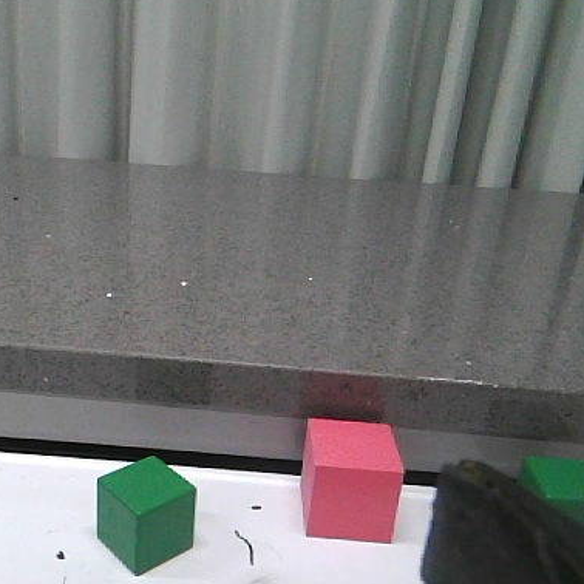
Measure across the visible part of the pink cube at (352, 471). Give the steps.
Actual size ≈ 8.1 cm
Edges: (347, 537), (357, 422)
Apparent size = √((357 − 347)² + (537 − 422)²) = 115 px
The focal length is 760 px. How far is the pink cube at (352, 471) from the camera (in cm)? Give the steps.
Depth = focal length × actual size ÷ apparent size = 760 × 8.1 ÷ 115 = 53.5 cm
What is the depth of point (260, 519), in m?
0.543
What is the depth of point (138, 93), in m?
1.119
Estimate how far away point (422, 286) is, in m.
0.724
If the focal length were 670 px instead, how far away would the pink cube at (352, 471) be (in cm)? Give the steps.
Depth = focal length × actual size ÷ apparent size = 670 × 8.1 ÷ 115 = 47.2 cm
